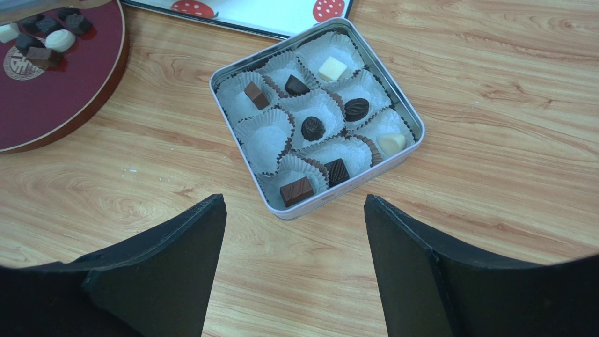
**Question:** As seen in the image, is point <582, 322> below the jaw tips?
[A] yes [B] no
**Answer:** A

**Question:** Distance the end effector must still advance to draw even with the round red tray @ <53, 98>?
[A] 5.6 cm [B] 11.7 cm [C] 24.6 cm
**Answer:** C

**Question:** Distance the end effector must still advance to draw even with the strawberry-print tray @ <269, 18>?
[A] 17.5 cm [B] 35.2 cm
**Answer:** B

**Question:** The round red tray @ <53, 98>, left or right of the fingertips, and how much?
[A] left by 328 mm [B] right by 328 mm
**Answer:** A

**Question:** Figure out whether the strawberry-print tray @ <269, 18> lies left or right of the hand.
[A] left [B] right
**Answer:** A

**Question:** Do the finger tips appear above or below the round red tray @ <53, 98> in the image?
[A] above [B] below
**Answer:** B

